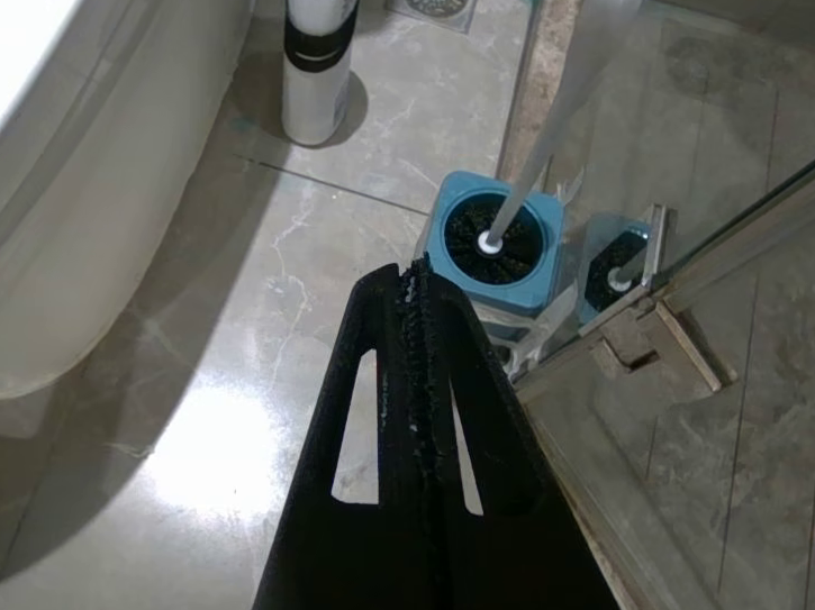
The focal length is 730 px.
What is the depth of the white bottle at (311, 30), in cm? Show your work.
Actual span: about 5.5 cm
Edges: (286, 28), (352, 34)
Span in the image = sqrt((352 - 286)^2 + (34 - 28)^2) = 66 px
Distance = focal length * actual span / span in the image = 730 * 5.5 / 66 = 60.8 cm
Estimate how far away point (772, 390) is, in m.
0.705
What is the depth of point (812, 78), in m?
0.827
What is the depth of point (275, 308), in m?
0.712
